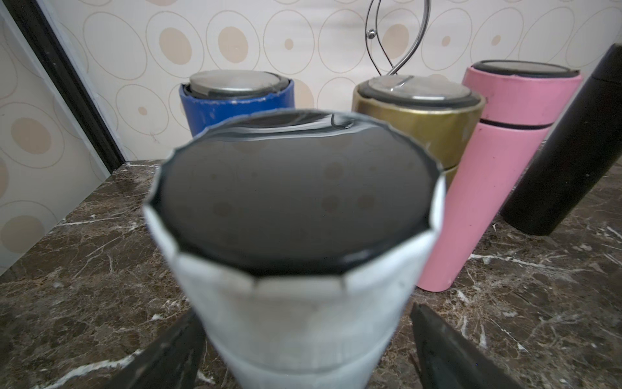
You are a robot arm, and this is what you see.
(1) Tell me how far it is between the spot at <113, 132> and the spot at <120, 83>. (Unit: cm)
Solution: ~11.7 cm
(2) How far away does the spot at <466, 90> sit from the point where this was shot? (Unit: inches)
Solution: ~4.0 in
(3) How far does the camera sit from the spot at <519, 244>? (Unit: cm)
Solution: ~31.2 cm
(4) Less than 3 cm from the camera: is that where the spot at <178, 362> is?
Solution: no
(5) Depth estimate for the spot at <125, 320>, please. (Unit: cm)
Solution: ~23.9 cm
